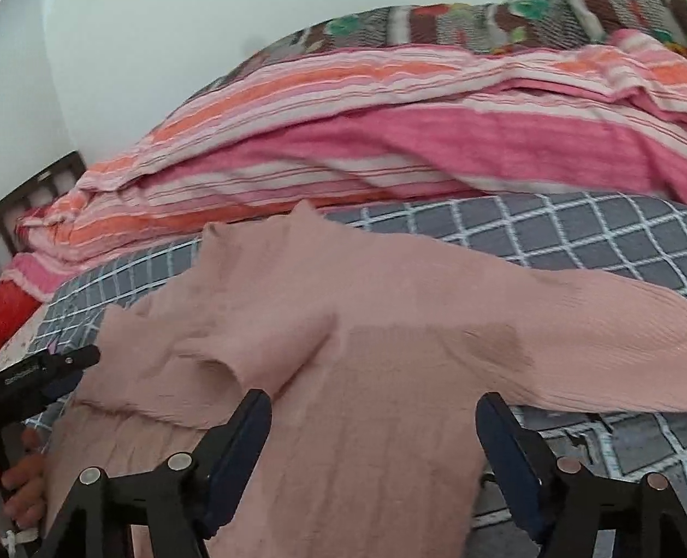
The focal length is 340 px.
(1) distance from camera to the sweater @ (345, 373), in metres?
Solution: 0.194 m.
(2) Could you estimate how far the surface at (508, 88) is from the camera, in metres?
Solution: 0.276 m.
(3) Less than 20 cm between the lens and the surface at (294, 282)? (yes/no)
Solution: No.
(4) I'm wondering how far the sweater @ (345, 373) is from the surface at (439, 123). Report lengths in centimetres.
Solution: 25.0 cm.
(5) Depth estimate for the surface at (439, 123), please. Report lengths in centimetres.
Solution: 29.6 cm.
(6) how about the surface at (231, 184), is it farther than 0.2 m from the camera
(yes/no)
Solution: Yes.
